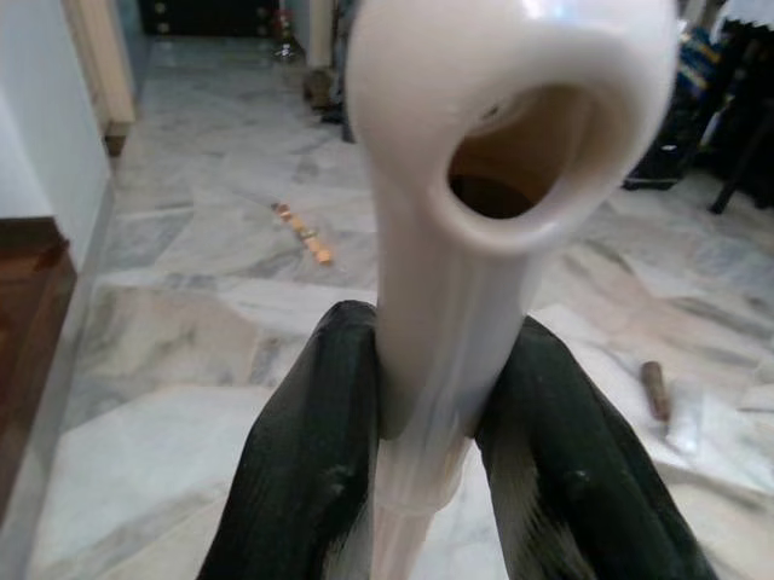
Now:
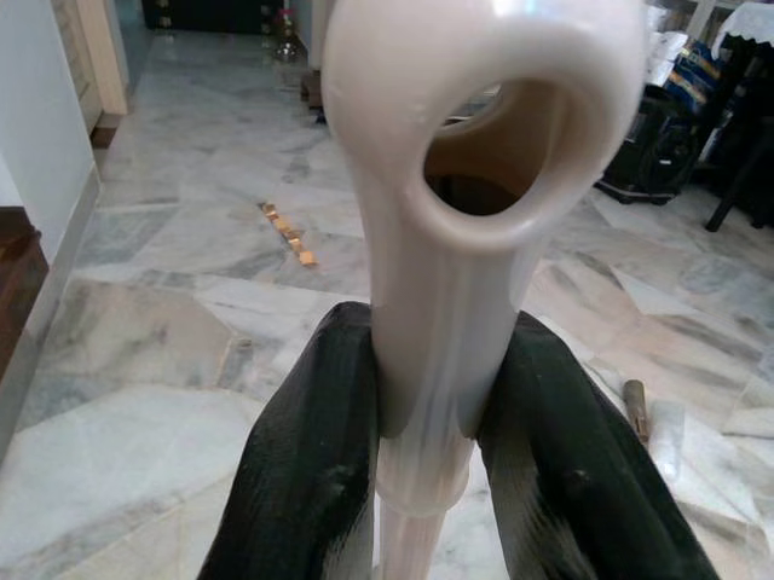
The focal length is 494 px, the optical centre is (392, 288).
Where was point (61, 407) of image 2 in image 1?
[101, 409]
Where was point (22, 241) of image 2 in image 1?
[54, 249]
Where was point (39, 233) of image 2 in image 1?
[68, 242]
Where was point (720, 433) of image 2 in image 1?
[736, 409]
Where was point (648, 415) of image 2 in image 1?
[667, 394]
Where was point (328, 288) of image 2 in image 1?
[347, 284]
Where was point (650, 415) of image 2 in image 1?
[668, 394]
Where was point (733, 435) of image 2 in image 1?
[749, 411]
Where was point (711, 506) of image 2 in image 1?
[733, 479]
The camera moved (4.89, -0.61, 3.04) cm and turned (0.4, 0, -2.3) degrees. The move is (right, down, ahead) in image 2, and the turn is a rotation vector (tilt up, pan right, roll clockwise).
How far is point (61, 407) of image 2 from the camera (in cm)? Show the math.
In image 1: (101, 409)
Lens distortion: small
With the camera's turn undone = (101, 409) rotated by (-0.4, 0, 2.3) degrees = (96, 401)
Parallax in x = 96 − 61 = 35 px
Pixels from centre = 96 − 392 = -296 px
Depth = (focal length × move right − pixels from centre × move ahead) ÷ parallax = (494 × 4.89 − (-296) × 3.04) ÷ 35 = (2415.66 − (-899.84)) ÷ 35 = 3315.5 ÷ 35 = 94.7 cm
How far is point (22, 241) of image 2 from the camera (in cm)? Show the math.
In image 1: (54, 249)
Lens distortion: small
With the camera's turn undone = (54, 249) rotated by (-0.4, 0, 2.3) degrees = (56, 239)
Parallax in x = 56 − 22 = 34 px
Pixels from centre = 56 − 392 = -336 px
Depth = (focal length × move right − pixels from centre × move ahead) ÷ parallax = (494 × 4.89 − (-336) × 3.04) ÷ 34 = (2415.66 − (-1021.44)) ÷ 34 = 3437.1 ÷ 34 = 101.1 cm
